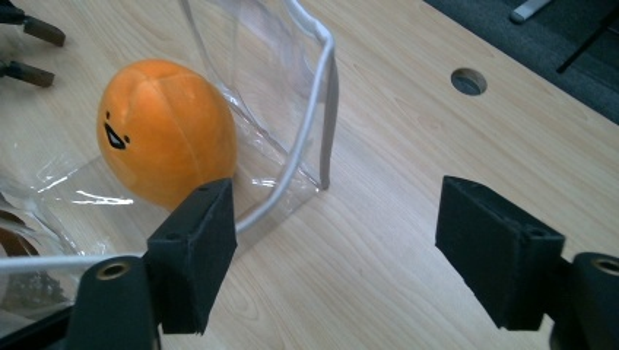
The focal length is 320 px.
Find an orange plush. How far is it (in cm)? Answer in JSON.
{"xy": [167, 136], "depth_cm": 23.5}
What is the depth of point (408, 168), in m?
0.367
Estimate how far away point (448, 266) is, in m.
0.321
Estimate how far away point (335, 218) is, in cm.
33.8
